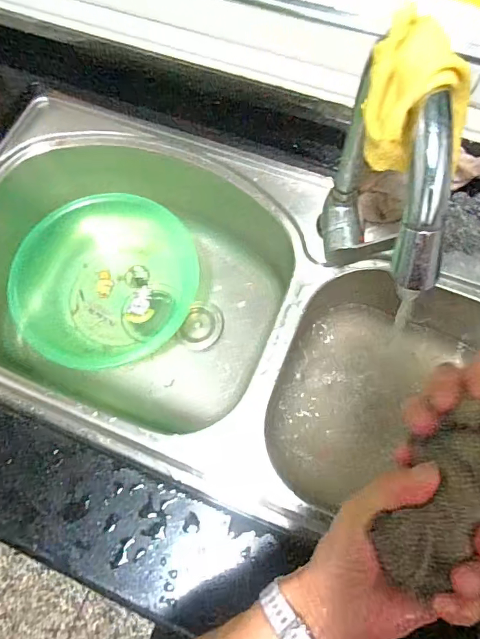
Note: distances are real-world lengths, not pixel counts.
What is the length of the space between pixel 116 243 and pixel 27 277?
0.155m

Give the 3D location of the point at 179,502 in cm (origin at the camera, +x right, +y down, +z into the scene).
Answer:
(-6.3, 19.1, 45.1)

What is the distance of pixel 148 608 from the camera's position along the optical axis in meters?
0.420

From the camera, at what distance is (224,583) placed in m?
0.425

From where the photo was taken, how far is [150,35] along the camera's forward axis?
0.589 meters

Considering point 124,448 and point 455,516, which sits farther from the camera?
point 124,448

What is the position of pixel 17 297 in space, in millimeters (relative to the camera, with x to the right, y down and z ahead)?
(-349, -35, 683)

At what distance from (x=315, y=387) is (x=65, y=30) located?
2.018 feet

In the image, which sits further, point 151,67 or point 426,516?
point 151,67

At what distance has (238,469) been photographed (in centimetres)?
49.4

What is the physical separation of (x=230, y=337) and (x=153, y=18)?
470 mm

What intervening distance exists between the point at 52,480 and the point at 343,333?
1.407 feet

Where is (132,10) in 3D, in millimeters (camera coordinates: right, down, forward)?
(-143, -414, 574)

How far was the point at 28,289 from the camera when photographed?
0.699 meters

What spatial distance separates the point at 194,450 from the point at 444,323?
40.3cm

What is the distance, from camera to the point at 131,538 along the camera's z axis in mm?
443

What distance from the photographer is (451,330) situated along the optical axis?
0.621 metres

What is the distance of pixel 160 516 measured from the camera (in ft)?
1.469

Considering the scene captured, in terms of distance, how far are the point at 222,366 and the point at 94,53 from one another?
499 millimetres

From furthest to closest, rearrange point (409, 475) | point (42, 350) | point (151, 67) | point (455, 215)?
point (42, 350)
point (151, 67)
point (455, 215)
point (409, 475)

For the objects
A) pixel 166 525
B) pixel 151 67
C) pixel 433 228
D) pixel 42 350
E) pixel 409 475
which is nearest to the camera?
pixel 433 228

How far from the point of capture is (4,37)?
637mm

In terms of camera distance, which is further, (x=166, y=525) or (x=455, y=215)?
(x=455, y=215)
